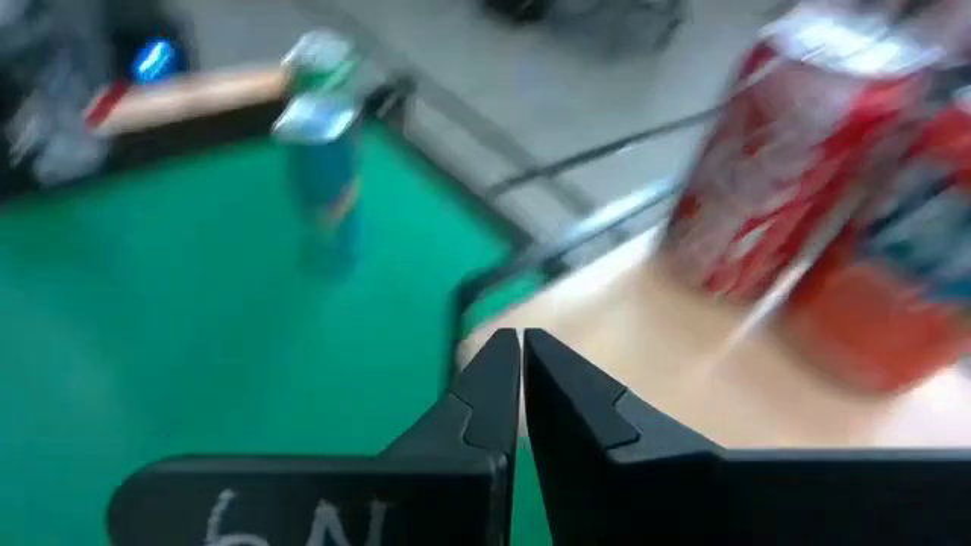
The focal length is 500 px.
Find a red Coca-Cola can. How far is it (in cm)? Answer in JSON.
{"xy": [830, 84], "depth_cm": 18.0}
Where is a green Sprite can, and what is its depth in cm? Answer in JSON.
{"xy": [322, 58], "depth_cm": 45.8}
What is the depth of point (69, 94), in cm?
47.6
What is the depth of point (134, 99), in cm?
57.7
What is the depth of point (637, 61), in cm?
302.7
